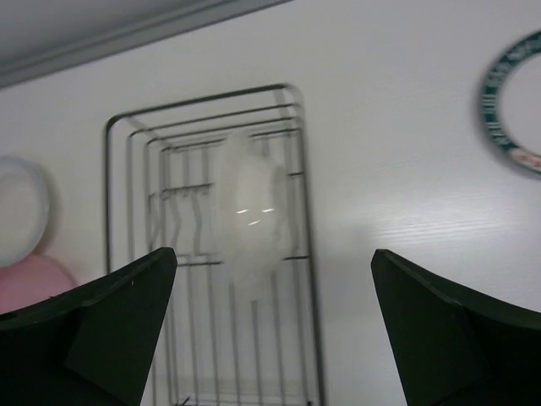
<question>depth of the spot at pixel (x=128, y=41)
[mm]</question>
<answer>544</answer>
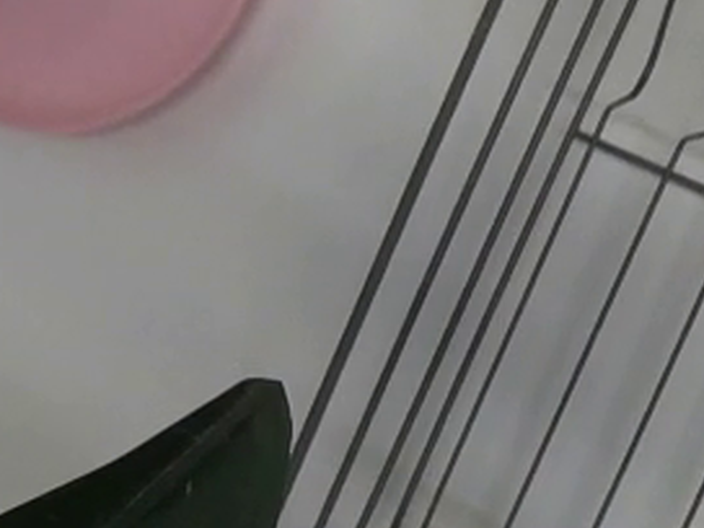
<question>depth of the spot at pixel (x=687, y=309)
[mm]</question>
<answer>386</answer>
